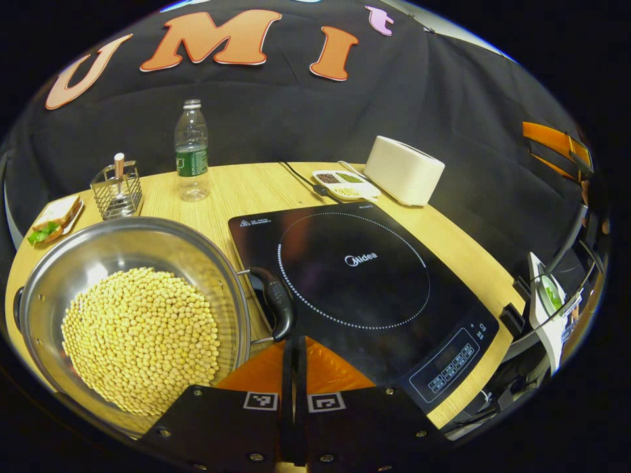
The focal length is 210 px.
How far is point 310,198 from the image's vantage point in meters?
0.440

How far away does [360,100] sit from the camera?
56.2cm

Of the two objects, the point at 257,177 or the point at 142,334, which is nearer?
the point at 142,334

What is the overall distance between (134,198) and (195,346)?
31.0 centimetres

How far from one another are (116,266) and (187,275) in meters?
0.107

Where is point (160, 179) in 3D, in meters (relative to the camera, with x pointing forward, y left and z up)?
(0.404, 0.382, 0.169)

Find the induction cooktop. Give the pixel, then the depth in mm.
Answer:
(362, 282), 210 mm

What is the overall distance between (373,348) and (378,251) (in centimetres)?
13.8

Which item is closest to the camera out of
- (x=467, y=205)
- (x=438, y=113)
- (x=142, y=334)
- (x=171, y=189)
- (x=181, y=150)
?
(x=142, y=334)

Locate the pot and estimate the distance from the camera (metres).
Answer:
[131, 316], 0.135 metres

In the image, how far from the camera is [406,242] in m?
0.286

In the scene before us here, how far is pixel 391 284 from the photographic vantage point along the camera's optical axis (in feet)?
0.708

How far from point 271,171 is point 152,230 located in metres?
0.395

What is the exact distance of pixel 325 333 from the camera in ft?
0.515

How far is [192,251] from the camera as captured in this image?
0.612 feet

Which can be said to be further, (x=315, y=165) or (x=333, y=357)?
(x=315, y=165)

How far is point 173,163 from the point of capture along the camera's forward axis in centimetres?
49.2

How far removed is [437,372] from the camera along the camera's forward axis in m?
0.134

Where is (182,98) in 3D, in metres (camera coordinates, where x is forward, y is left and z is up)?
(0.362, 0.344, 0.436)
